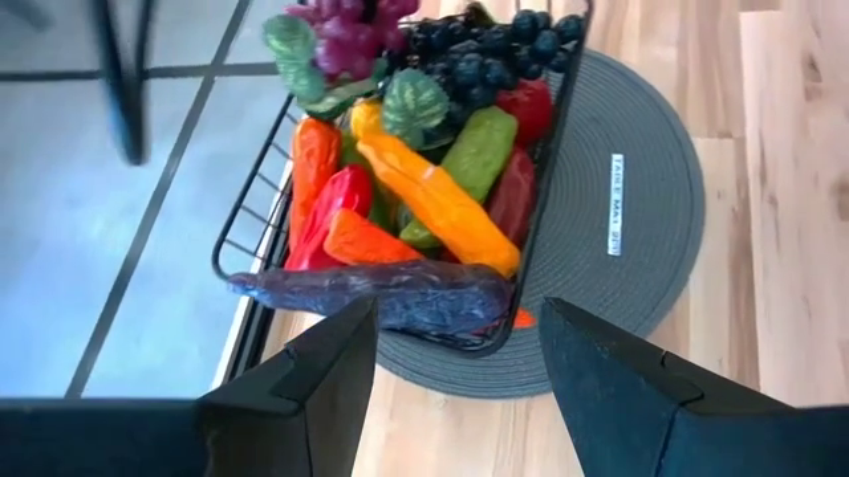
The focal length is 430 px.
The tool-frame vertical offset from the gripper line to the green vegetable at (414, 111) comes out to 0.040 metres up.
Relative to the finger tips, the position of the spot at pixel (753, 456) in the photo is lower.
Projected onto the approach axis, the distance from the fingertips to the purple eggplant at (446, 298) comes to 0.109 metres.
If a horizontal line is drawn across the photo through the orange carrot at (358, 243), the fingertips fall below it.
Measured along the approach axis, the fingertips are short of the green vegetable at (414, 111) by 0.191 metres.
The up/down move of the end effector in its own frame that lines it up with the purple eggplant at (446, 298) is 0.051 metres down.
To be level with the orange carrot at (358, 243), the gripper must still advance 0.152 metres.
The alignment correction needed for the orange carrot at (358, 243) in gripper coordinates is 0.053 metres left and 0.036 metres down.
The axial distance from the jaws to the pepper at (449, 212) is 0.155 metres.
